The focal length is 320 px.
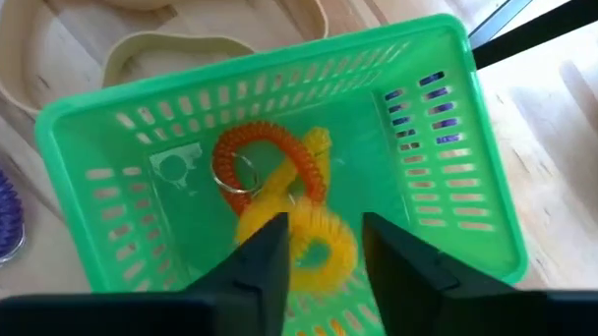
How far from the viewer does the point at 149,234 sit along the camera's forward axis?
132 millimetres

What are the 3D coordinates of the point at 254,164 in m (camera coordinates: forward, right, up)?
(0.160, -0.022, 0.002)

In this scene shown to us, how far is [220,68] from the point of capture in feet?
0.34

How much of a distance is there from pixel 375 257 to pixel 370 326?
56 millimetres

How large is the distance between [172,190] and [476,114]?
13.9 centimetres

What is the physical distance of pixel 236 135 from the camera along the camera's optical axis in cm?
14.7

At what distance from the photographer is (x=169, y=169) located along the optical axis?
150 millimetres

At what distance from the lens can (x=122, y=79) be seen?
0.491ft

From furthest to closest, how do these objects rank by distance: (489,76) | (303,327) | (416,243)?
1. (489,76)
2. (303,327)
3. (416,243)

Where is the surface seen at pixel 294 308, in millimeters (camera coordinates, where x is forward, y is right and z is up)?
(152, -2, -67)

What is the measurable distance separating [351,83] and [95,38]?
0.399ft

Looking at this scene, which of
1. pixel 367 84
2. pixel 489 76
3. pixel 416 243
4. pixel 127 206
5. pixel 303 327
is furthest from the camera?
pixel 489 76

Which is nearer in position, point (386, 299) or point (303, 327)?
point (386, 299)

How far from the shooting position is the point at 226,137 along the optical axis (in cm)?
14.7

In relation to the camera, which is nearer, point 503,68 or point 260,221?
point 260,221

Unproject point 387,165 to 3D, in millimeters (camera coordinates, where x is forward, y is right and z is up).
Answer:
(179, 50, 1)

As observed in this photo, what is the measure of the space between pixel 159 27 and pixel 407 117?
0.13m

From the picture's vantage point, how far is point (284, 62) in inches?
4.25

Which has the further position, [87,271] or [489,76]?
[489,76]

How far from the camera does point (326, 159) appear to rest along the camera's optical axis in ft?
0.51

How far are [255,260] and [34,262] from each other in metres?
0.13

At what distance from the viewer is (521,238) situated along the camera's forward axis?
0.432 ft

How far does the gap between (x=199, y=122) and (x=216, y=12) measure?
6.4 centimetres
